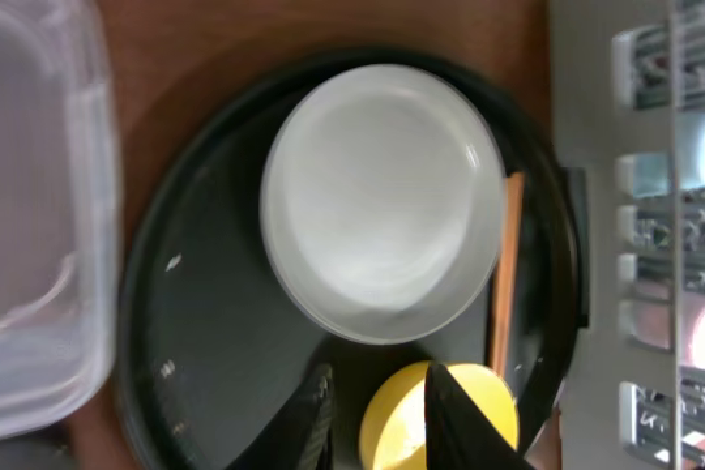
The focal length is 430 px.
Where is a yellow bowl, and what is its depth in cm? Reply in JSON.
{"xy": [396, 407], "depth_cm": 27.1}
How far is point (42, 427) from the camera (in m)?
0.217
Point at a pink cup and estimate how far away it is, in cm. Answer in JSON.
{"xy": [696, 329], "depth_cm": 33.3}
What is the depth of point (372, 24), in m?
0.301
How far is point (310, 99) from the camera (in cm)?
26.1
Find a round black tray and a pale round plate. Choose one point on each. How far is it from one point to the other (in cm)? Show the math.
Round black tray: at (187, 359), depth ≈ 25.0 cm
Pale round plate: at (380, 203), depth ≈ 30.5 cm
Gap across the image ≈ 15.0 cm
Depth gap = 30.5 - 25.0 = 5.5 cm
Distance = √(gap across the image² + depth gap²) = √(15.0² + 5.5²) = 16.0 cm
